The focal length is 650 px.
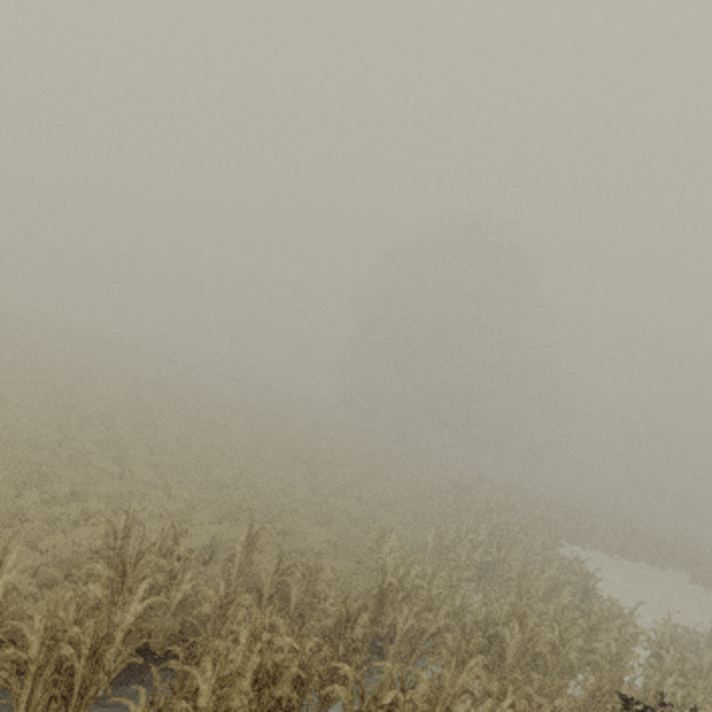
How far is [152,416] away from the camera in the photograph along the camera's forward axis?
2709cm

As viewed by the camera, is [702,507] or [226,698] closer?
[226,698]

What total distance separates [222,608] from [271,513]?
8.85 m

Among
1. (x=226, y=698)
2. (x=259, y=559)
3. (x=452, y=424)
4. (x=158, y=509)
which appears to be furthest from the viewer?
(x=452, y=424)

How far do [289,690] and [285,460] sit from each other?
71.1ft

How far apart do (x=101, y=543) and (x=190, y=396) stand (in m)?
29.4

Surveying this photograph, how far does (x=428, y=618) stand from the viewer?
1110 centimetres

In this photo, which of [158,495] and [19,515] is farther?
[158,495]

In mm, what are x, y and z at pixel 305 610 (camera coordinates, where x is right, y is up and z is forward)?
(-877, -4423, 10563)

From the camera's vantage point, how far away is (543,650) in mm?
11249

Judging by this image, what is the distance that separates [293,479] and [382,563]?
31.7 ft

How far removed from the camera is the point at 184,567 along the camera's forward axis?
29.5 ft

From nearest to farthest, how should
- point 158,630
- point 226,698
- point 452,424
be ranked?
point 226,698
point 158,630
point 452,424

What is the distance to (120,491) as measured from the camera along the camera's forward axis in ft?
48.3

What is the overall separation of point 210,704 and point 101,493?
28.8ft

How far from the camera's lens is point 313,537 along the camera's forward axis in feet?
52.0
